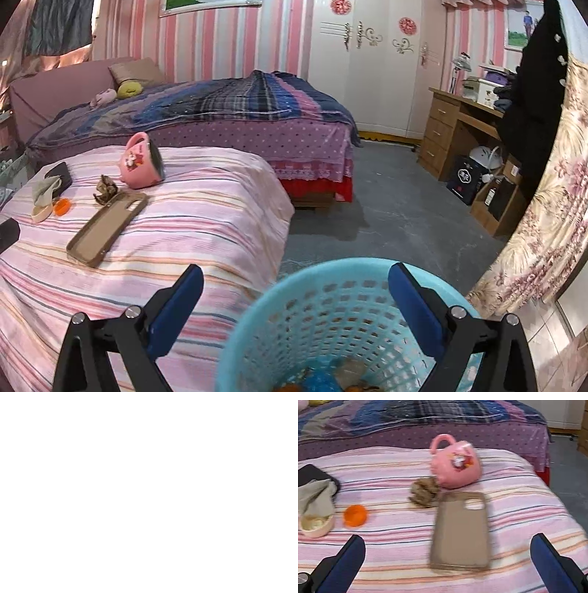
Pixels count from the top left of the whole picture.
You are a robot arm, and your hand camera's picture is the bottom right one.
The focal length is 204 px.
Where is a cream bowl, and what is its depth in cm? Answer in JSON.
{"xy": [317, 526], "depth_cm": 26.1}
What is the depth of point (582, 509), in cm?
105.3
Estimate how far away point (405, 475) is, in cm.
39.2
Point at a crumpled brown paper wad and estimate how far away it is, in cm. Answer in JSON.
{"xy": [424, 493], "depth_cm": 31.9}
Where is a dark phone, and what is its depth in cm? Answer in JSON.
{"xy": [307, 475], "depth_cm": 37.2}
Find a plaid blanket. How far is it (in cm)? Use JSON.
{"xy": [398, 416], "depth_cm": 89.2}
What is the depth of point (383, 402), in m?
1.091
